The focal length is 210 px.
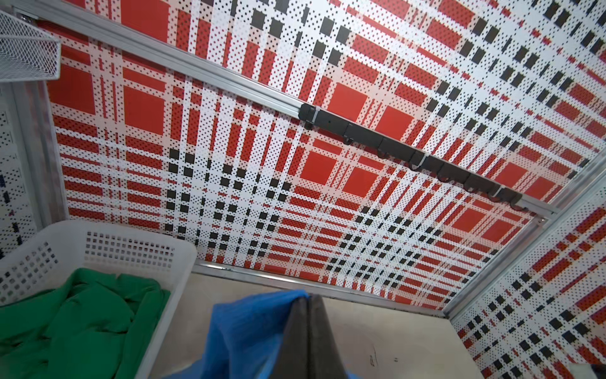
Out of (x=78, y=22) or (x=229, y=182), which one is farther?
(x=229, y=182)

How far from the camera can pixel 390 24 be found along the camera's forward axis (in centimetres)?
37.2

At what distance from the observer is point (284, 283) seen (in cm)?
63.9

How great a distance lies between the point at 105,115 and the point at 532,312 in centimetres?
114.1

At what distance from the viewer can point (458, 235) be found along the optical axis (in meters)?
0.651

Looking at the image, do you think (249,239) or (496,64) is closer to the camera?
(496,64)

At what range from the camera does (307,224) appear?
0.597 m

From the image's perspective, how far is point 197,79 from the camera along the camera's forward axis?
15.34 inches

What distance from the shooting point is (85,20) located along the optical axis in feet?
1.054

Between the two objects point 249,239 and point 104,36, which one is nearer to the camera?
point 104,36

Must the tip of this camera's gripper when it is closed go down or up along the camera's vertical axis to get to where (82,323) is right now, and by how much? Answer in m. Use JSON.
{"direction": "down", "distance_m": 0.157}

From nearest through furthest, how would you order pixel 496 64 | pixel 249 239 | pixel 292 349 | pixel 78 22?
pixel 292 349 → pixel 78 22 → pixel 496 64 → pixel 249 239

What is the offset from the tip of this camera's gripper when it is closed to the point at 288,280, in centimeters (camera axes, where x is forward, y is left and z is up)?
(56.4, 5.6, -21.8)

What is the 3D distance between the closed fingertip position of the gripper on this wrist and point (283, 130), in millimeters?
397

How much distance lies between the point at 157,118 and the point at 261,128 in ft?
0.661

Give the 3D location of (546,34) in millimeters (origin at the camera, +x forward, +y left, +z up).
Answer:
(401, -454, 270)

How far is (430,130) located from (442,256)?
0.425 metres

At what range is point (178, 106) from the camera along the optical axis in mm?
410

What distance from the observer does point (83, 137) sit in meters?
0.417

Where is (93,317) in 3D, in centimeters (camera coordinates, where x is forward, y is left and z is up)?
(36.0, 36.0, -20.5)

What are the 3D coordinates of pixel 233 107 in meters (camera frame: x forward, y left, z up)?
(0.419, 0.144, 0.147)

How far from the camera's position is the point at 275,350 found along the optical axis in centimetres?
9.2

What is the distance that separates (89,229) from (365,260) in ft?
2.285

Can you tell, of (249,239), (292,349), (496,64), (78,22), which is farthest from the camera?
(249,239)

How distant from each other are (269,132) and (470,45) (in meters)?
0.415

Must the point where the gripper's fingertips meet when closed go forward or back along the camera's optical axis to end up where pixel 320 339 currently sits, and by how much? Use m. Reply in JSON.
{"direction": "back", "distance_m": 0.026}

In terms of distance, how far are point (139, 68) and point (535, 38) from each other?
0.731 meters
